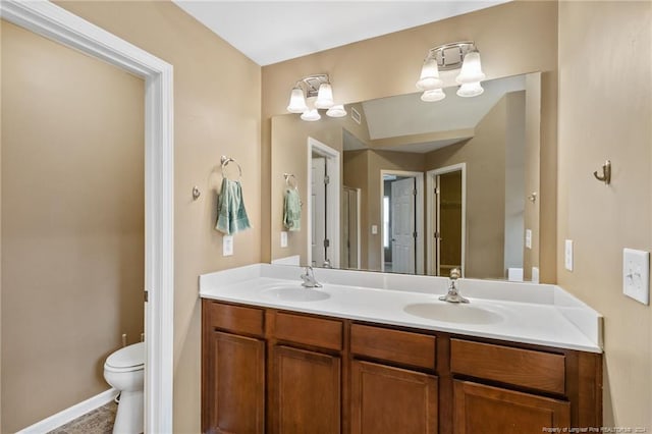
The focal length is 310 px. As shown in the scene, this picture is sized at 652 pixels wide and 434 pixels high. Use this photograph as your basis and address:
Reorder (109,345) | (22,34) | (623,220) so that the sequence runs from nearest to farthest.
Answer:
1. (623,220)
2. (22,34)
3. (109,345)

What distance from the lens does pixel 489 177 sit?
1705mm

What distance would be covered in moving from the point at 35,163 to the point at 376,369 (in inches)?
87.7

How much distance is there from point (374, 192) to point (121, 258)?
194 centimetres

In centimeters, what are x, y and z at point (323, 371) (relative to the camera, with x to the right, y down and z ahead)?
(-1, 72, 145)

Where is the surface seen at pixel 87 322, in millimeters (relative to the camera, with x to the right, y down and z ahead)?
(-1621, 715, 2102)

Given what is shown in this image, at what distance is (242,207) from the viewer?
1.97 m

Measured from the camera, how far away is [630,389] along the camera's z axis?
0.82 metres

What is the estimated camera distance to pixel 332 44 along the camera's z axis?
199cm

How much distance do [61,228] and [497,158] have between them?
2.65 m

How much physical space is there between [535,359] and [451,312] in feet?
1.51

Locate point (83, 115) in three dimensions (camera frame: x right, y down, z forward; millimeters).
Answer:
(-1624, -678, 2070)

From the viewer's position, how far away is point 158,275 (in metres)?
1.55

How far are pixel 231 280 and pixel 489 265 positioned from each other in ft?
4.99

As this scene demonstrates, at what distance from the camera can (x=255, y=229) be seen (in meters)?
2.22

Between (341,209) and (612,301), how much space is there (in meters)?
1.43

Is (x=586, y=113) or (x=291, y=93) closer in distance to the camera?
(x=586, y=113)

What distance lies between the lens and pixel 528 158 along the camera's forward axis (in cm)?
158

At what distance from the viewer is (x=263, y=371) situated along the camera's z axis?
159cm

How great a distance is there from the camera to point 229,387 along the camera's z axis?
1.69 metres

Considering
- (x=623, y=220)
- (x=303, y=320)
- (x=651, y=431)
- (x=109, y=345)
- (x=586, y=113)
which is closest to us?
(x=651, y=431)

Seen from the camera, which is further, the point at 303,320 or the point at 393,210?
the point at 393,210

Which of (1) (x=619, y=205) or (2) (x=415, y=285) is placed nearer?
(1) (x=619, y=205)
